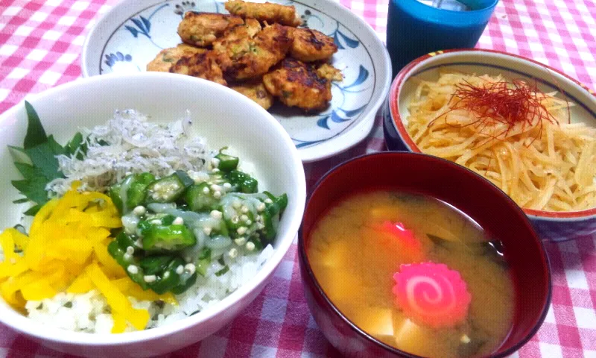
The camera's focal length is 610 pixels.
- Which object, the white rice seen at <159, 314> or point <246, 112>, has more distance to the camera?
- Point <246, 112>
- From the camera's point of view, is the green leaf garnish seen at <38, 160> more than 10 cm away? Return a boolean.
- True
- Point <9, 137> is how far from the camera?
- 28.6 cm
- camera distance: point <463, 296> less than point <515, 68>? Return a boolean.
- True
